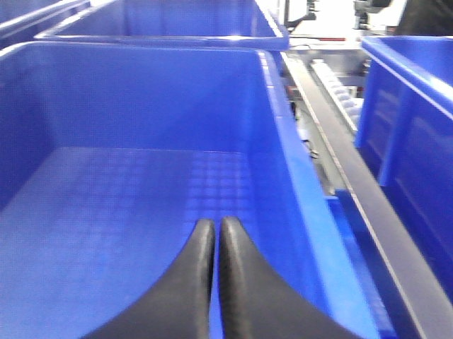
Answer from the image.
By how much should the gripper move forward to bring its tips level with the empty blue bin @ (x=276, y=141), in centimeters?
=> 17.0
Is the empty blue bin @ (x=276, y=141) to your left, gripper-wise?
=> No
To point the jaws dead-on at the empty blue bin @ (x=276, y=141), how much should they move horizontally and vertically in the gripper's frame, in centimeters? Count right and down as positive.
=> [5.0, 2.5]
